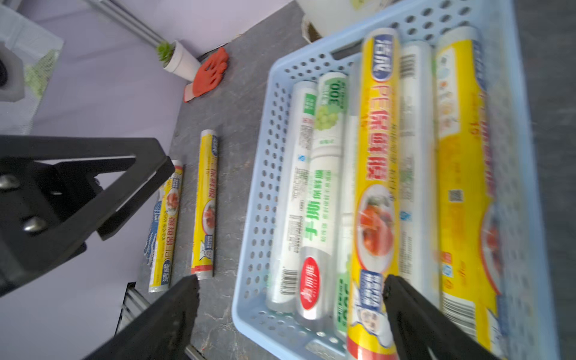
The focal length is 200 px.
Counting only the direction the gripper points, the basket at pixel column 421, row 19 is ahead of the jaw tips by 7.6 inches.
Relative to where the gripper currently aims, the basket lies 5.3 inches right and 5.1 inches up.
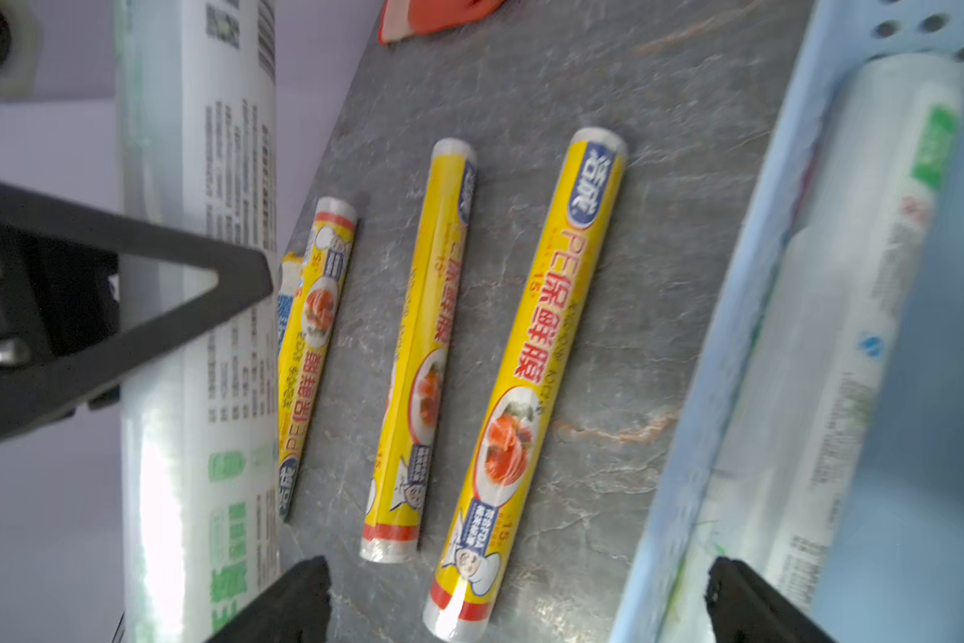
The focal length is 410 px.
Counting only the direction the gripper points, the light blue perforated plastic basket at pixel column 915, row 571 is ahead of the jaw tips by 2.0 inches.
